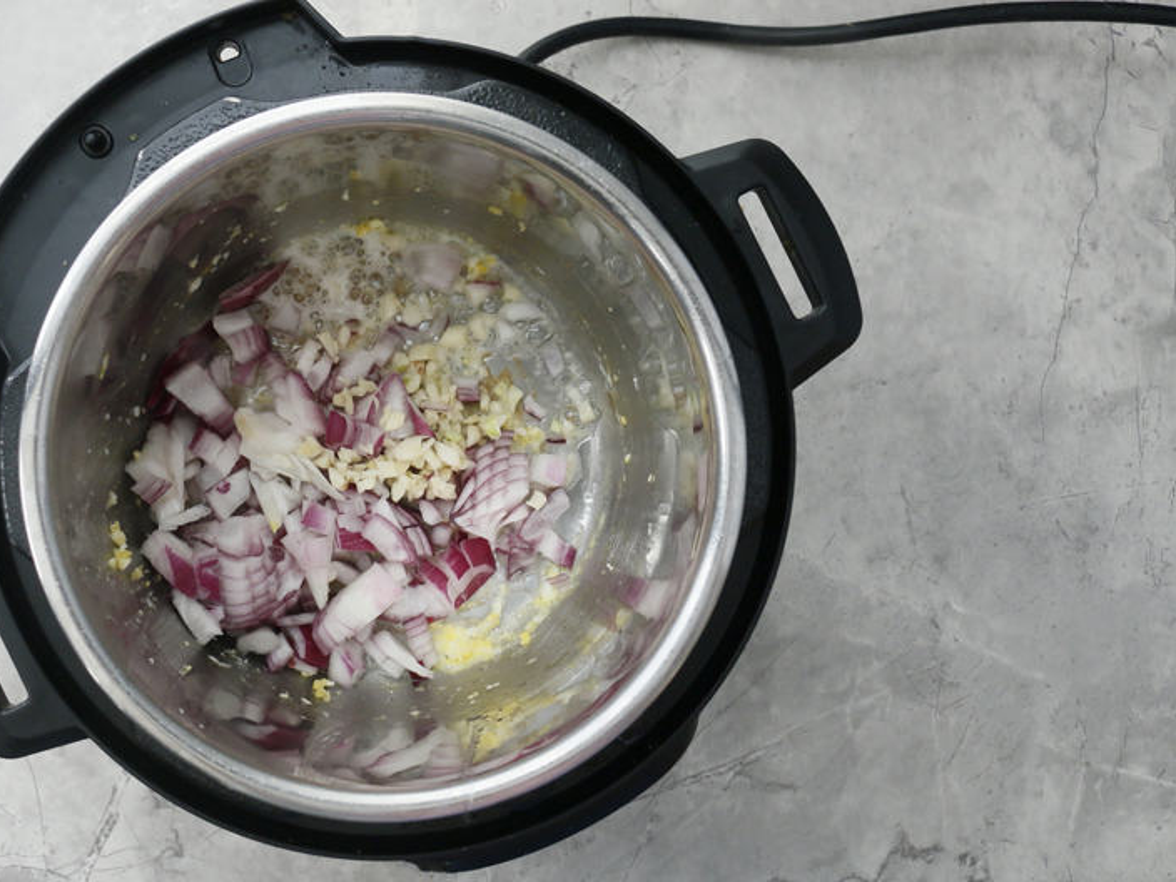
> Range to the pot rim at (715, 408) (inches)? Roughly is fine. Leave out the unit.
19
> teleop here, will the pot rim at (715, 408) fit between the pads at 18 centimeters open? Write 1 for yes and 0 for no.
0
